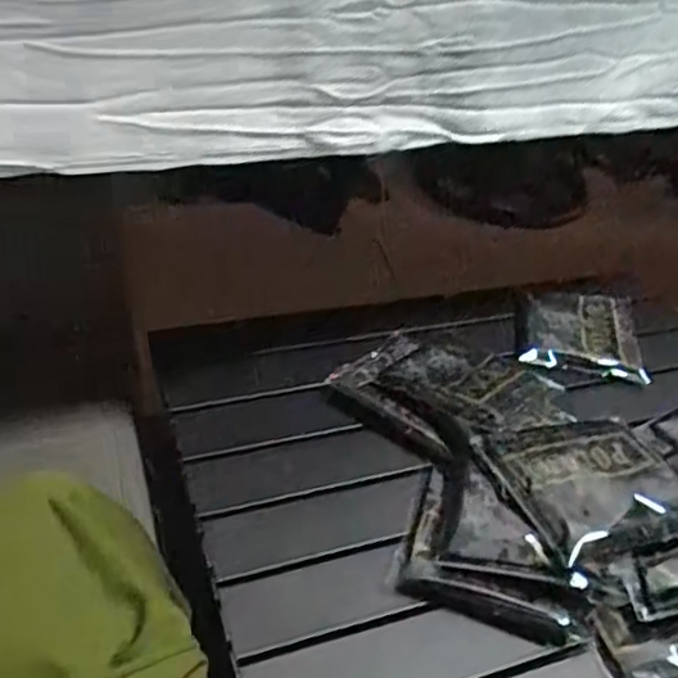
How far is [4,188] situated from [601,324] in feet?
1.943

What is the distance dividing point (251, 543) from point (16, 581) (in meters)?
0.192

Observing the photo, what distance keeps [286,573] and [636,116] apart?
19.09 inches

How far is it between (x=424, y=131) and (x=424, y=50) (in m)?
0.060

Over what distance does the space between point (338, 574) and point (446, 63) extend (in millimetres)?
377

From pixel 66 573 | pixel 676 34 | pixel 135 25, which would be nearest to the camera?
pixel 66 573

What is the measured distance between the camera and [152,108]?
459 mm

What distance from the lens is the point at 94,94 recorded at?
1.471 feet

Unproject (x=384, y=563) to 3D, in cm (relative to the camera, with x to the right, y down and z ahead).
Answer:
(3.4, 16.6, 53.9)

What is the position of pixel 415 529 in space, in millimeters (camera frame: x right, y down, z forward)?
(59, 147, 558)

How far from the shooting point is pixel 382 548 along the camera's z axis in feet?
1.796

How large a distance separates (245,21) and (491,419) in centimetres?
35.0

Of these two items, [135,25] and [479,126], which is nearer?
[135,25]

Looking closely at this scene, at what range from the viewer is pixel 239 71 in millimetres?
466

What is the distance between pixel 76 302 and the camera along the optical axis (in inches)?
24.00

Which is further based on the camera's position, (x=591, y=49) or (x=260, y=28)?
(x=591, y=49)

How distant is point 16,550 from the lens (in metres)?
0.385

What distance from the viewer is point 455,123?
1.809ft

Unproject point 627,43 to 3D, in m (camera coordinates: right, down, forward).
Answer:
(0.234, -0.241, 0.589)

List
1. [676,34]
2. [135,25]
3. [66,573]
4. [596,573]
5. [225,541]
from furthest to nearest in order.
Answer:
1. [676,34]
2. [225,541]
3. [596,573]
4. [135,25]
5. [66,573]

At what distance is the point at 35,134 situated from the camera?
441mm

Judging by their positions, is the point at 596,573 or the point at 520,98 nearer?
the point at 596,573

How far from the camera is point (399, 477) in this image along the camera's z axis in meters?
0.599
